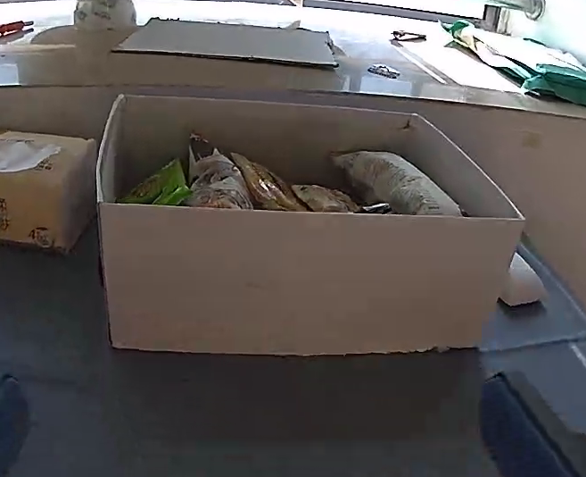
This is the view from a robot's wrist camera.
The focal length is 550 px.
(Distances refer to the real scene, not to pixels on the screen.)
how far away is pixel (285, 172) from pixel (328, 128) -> about 61 mm
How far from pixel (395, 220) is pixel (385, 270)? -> about 38 mm
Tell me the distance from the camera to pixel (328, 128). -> about 513 mm
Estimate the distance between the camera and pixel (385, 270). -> about 360 mm
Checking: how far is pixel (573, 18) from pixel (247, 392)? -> about 905 mm
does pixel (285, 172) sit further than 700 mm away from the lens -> nope
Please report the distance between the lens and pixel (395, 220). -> about 340 mm
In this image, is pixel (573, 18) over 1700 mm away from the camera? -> nope
